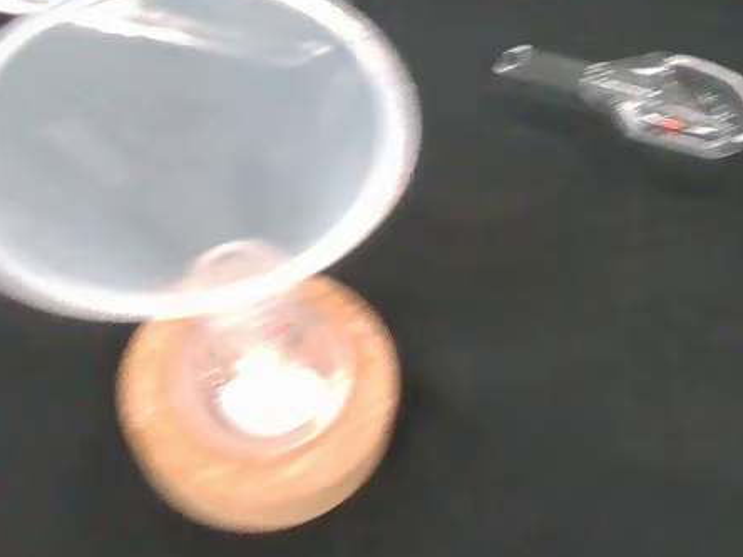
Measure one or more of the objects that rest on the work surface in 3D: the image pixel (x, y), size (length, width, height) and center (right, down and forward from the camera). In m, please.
round wooden base: [211, 485]; [0.081, 0.066, 0.033]; [-0.030, 0.043, 0.324] m

